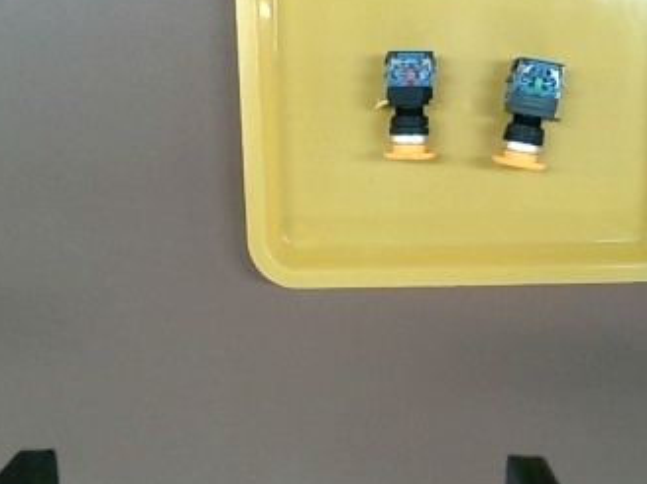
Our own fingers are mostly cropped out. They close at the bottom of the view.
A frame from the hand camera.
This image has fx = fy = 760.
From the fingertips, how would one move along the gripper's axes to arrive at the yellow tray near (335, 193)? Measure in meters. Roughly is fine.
0.01 to the right, 0.01 up and 0.42 forward
